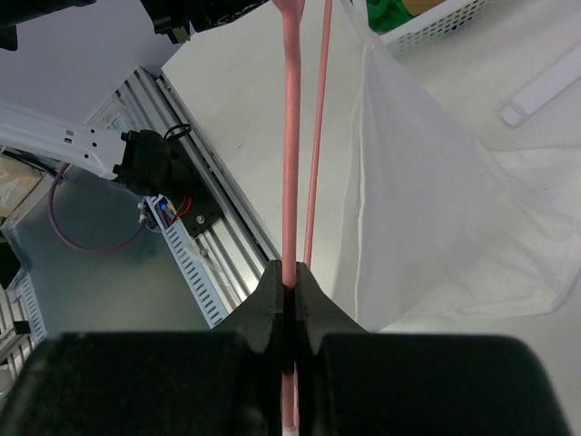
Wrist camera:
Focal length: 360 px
camera-to-spot at (x=492, y=183) distance - 43cm.
foreground pick, the spot at (x=469, y=193) vs the spot at (x=4, y=234) - The spot at (x=469, y=193).
distance camera to the spot at (x=531, y=77) - 44cm.
sensor-to-spot at (x=38, y=292) distance - 73cm.
measured depth of the spot at (x=109, y=291) - 65cm.
the spot at (x=218, y=321) distance to camera - 55cm.
